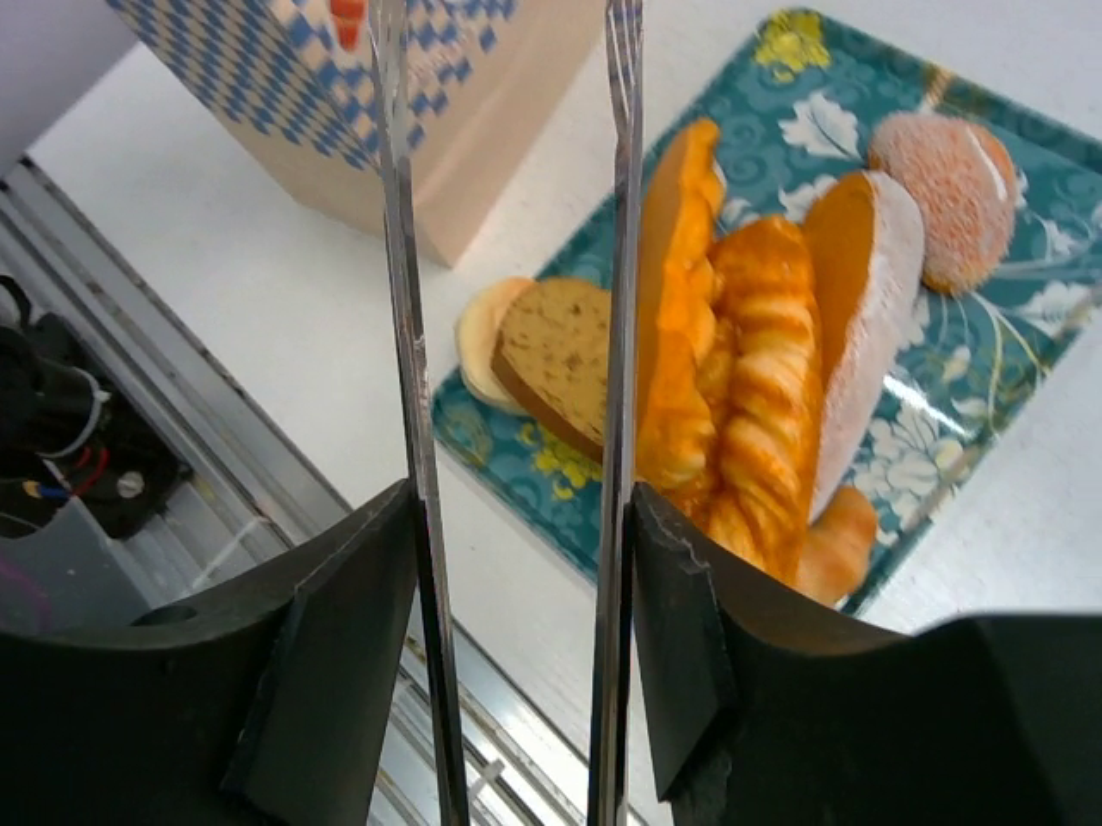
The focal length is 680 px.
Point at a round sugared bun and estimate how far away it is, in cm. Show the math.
Location: (939, 188)
Edges: (917, 111), (990, 273)
Apparent span = √((990 − 917)² + (273 − 111)²) = 178 px
Physical span ≈ 10.0 cm
Depth = focal length × physical span ÷ apparent span = 680 × 10.0 ÷ 178 = 38.2 cm
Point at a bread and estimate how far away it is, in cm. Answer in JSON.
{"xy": [758, 362], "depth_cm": 30.7}
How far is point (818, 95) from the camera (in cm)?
44.0
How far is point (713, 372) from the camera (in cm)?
31.5
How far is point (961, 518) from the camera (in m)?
0.357
